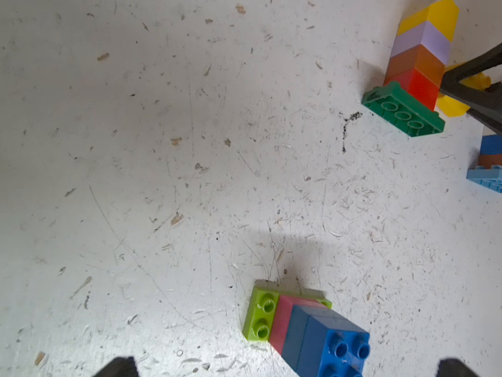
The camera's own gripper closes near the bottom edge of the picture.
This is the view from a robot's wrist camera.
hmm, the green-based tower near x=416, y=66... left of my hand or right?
right
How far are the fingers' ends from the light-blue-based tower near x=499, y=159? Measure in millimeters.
312
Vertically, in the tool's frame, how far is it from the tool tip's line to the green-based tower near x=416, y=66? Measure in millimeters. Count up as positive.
68
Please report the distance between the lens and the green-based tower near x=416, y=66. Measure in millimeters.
234
